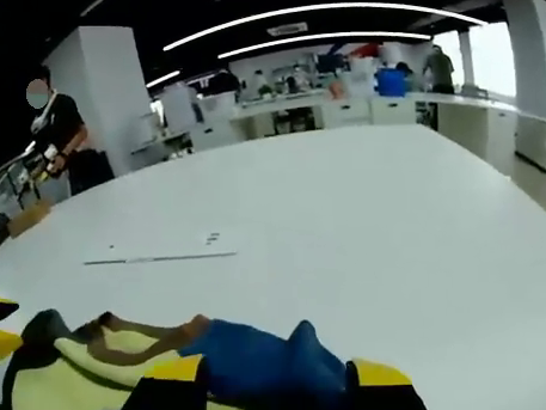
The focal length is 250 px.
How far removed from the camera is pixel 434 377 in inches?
4.24

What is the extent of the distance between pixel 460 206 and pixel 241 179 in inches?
15.08

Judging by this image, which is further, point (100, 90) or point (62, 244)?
point (100, 90)

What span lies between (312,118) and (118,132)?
10.970 ft

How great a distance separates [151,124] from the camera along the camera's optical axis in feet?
7.264

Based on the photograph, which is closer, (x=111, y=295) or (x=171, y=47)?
(x=111, y=295)

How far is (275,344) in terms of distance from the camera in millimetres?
134

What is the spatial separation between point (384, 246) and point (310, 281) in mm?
86

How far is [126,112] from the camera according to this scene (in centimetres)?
241.4

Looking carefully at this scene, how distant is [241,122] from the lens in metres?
2.410

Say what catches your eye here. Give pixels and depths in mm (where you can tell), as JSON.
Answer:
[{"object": "person", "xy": [56, 133]}, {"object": "garment", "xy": [80, 396], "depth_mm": 121}, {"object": "blue sleeve", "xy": [265, 372], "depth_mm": 110}]

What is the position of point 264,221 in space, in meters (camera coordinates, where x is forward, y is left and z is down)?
(0.328, 0.011, 0.022)

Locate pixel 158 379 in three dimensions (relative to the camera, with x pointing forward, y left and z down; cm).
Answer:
(7.2, 4.5, 6.5)

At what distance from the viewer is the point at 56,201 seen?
1070 millimetres

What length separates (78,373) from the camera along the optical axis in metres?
0.143

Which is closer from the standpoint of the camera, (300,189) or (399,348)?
(399,348)

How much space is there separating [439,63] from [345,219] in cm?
455.7

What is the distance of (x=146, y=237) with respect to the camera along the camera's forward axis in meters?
0.365
